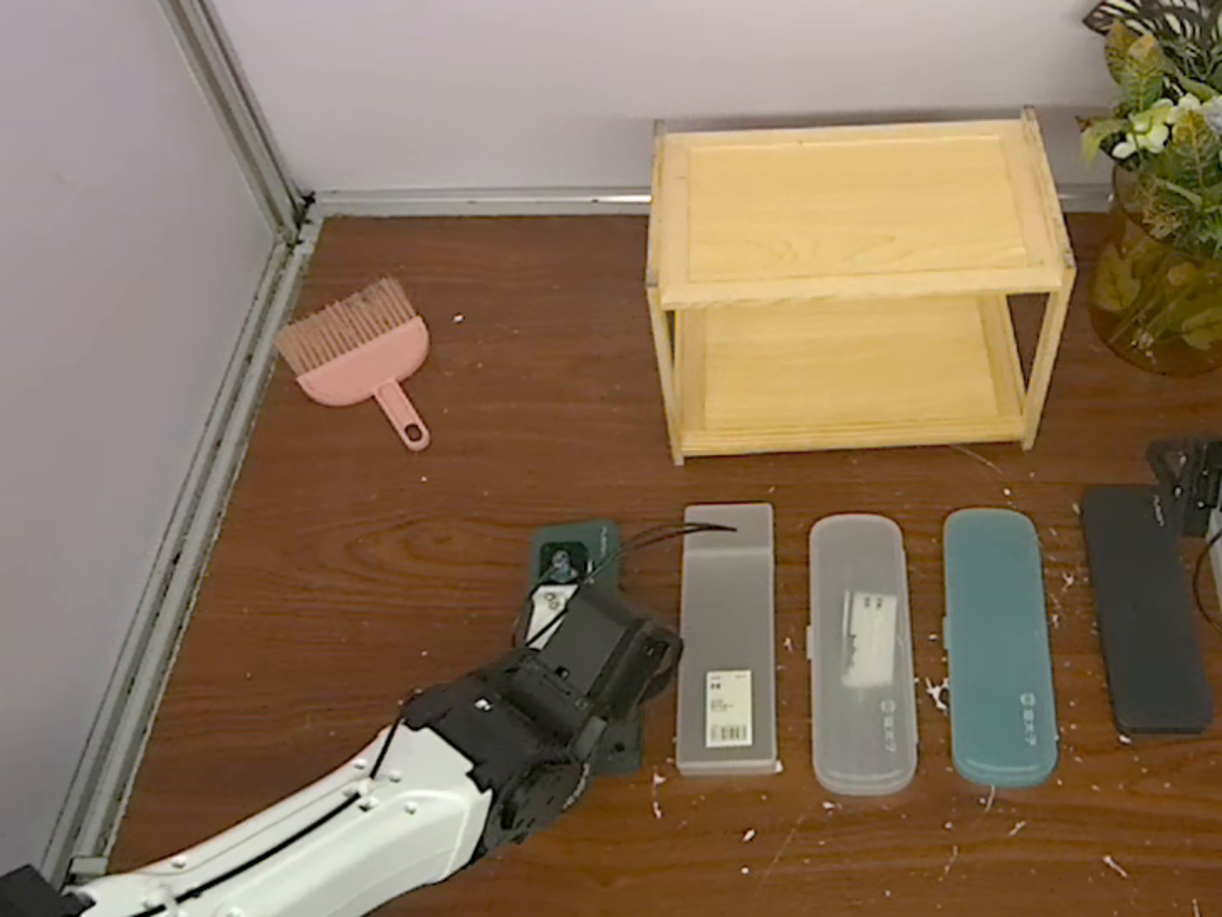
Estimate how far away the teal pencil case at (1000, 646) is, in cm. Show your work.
Real size ≈ 21.4 cm
Endpoints: (993, 507), (1006, 784)
Size in pixels = sqrt((1006 - 993)^2 + (784 - 507)^2) = 277 px
Focal length ≈ 1220 px
Distance = focal length * real size / size in pixels = 1220 * 21.4 / 277 = 94.3 cm
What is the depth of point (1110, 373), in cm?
110.8
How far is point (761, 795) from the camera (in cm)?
86.5
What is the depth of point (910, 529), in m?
0.98
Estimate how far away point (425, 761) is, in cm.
59.4
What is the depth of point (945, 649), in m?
0.92
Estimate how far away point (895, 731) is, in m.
0.87
